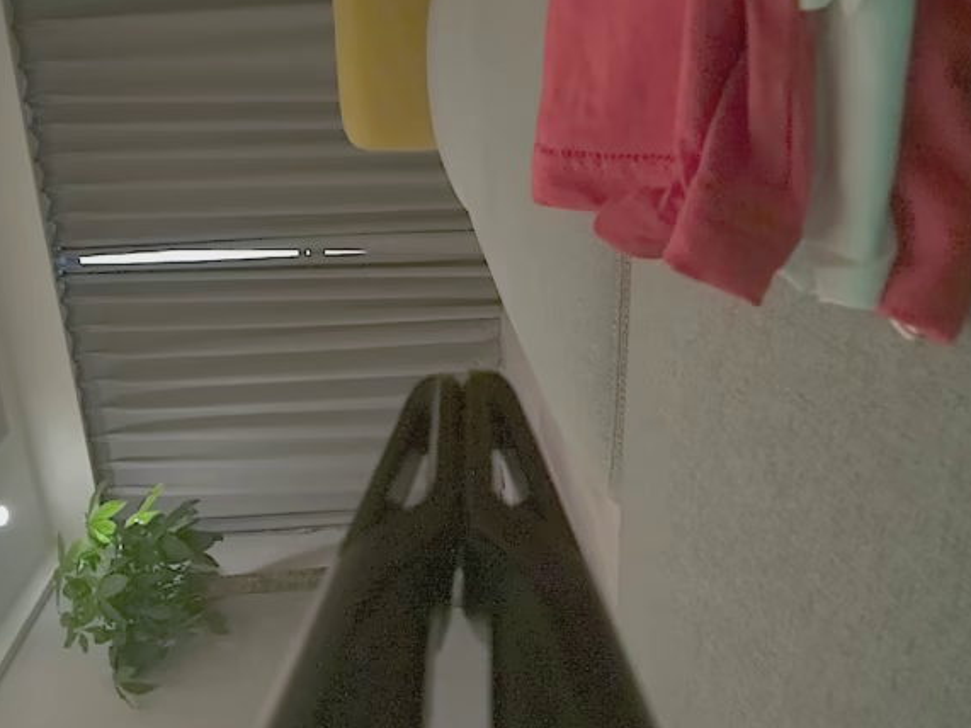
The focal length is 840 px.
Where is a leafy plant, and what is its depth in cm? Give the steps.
Location: (138, 568)
Edges: (66, 602), (208, 587)
Size in pixels = √((208 − 66)² + (602 − 587)²) = 143 px
True size ≈ 55.8 cm
Distance from the camera = focal length × true size / size in pixels = 840 × 55.8 / 143 = 327.8 cm
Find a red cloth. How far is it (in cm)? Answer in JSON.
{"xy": [630, 16], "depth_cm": 19.6}
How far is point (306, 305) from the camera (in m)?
3.92
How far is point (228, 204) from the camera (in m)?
3.73
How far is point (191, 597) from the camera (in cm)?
352.9
